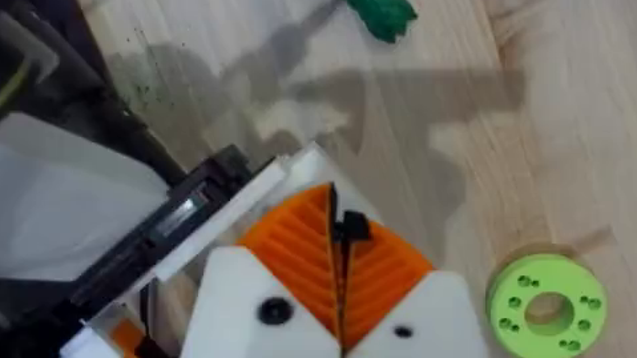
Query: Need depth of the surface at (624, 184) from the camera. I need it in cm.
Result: 36.6 centimeters
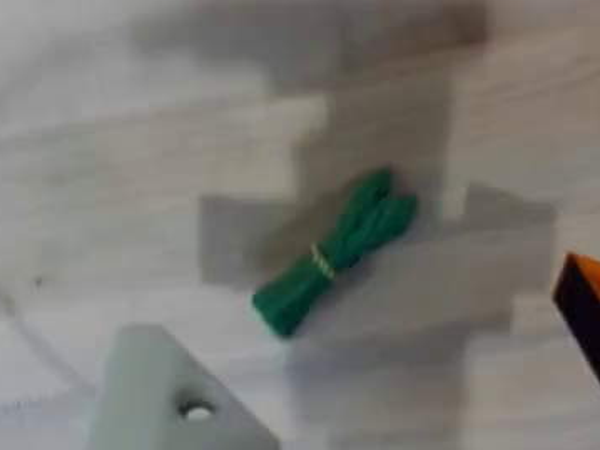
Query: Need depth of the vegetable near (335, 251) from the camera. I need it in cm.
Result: 30.0 centimeters
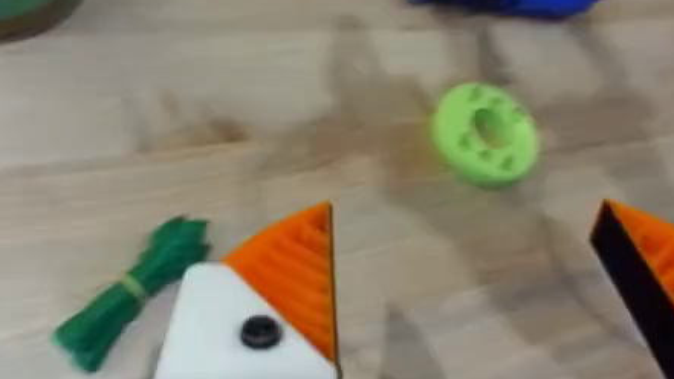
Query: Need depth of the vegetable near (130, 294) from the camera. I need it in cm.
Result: 29.3 centimeters
